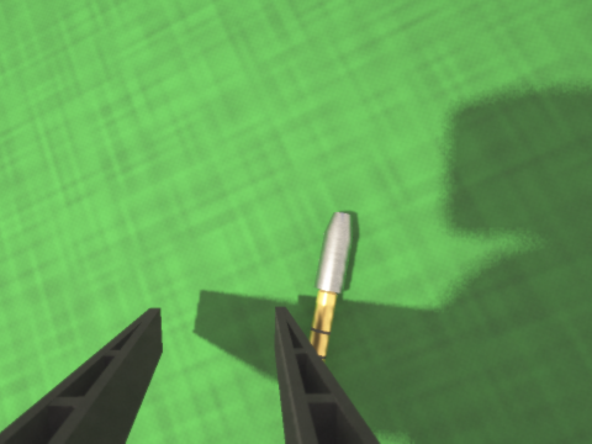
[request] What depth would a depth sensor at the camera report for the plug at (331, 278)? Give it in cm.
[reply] 11.9
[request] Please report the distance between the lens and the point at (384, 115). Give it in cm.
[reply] 13.5
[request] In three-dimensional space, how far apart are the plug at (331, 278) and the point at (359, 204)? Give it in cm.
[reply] 2.9
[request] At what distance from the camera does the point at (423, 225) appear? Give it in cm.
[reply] 12.8
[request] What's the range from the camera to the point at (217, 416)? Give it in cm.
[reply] 12.4
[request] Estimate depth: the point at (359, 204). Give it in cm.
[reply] 13.1
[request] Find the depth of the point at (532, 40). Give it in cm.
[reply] 13.4
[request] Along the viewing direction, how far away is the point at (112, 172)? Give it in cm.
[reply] 14.1
